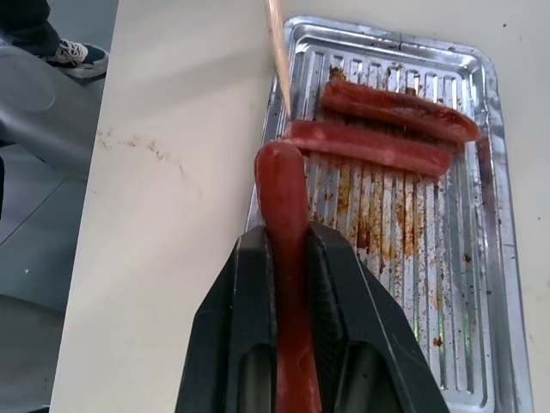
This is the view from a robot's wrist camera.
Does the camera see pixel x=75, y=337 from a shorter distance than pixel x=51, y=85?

Yes.

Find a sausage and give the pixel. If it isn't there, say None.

x=284, y=249

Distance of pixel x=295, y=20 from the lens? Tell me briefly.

It's roughly 21.9cm from the lens.

